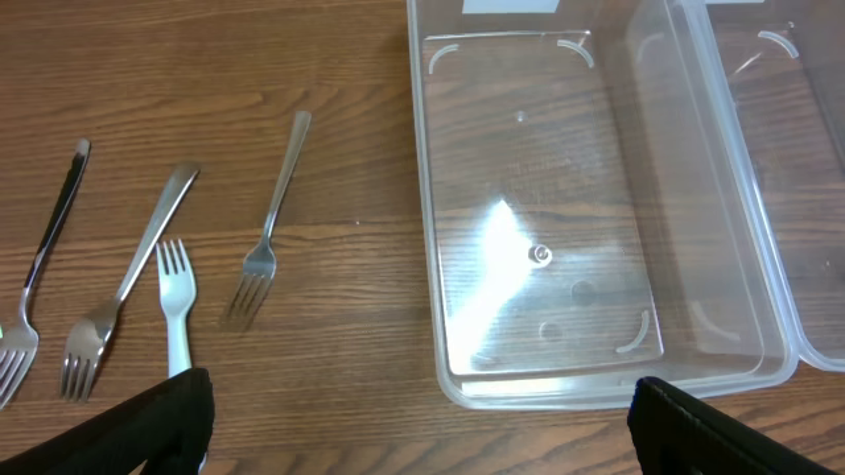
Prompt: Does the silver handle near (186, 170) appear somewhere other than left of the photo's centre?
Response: No.

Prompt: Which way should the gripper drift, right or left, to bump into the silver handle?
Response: Left.

